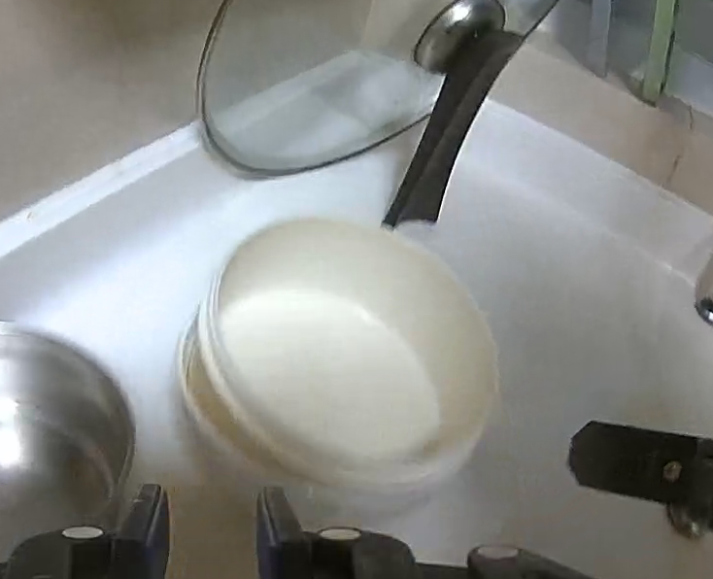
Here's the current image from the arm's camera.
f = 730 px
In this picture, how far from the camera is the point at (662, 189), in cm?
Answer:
It's about 58.0 cm away.
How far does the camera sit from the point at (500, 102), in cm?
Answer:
Close to 61.2 cm.
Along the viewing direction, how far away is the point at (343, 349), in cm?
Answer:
It's roughly 32.9 cm from the lens.
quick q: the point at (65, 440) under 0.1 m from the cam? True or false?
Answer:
False
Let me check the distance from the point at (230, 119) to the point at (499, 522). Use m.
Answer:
Around 0.288 m, point to point.
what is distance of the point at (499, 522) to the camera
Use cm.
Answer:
About 33.7 cm.
